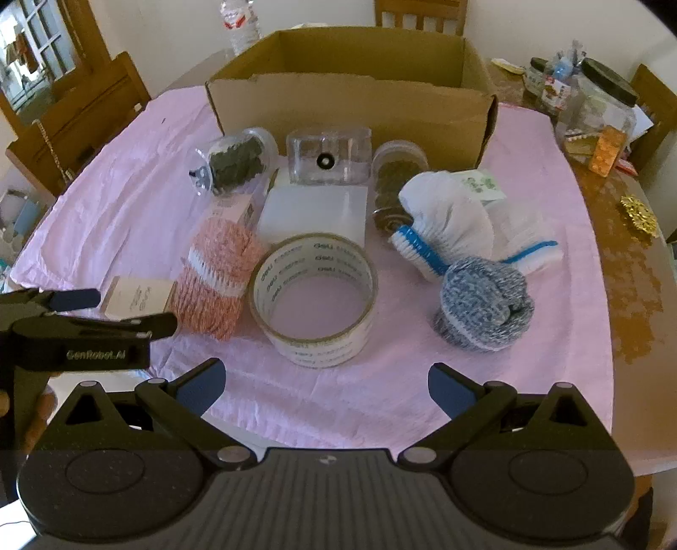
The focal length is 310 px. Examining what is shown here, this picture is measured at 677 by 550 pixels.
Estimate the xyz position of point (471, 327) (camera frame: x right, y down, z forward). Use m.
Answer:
(0.077, 0.020, 0.156)

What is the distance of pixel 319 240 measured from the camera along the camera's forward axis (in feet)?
0.704

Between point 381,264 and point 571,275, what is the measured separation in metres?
0.182

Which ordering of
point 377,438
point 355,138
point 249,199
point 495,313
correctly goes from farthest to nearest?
1. point 249,199
2. point 355,138
3. point 377,438
4. point 495,313

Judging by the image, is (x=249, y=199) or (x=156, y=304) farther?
(x=249, y=199)

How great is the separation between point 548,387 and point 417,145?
9.57 inches

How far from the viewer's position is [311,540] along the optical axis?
35 millimetres

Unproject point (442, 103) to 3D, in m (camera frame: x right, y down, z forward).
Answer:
(0.099, -0.163, 0.226)

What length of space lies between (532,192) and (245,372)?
1.090 ft

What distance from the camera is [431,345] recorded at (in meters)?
0.212

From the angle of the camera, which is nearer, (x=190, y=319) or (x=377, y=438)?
(x=377, y=438)

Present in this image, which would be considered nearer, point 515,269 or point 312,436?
point 515,269

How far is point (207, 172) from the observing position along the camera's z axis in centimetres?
24.4

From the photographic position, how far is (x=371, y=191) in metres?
0.248

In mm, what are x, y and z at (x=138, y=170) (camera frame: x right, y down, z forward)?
(-270, -170, 362)

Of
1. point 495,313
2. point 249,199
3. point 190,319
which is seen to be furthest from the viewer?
point 249,199

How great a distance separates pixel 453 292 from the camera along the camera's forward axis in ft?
0.536

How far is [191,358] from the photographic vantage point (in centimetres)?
22.2

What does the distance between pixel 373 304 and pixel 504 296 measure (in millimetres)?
77

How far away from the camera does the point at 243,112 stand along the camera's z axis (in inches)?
11.28

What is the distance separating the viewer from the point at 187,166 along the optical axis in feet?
1.148

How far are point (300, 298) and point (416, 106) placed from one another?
19.5cm

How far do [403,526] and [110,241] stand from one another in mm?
383
